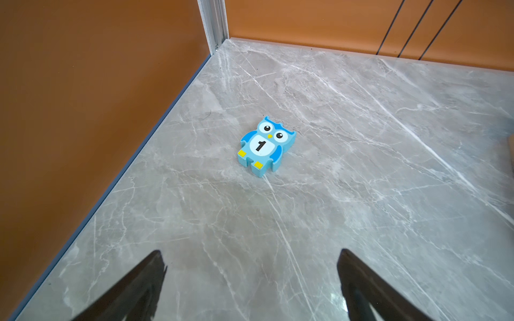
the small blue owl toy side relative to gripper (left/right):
right
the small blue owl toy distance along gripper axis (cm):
13.9
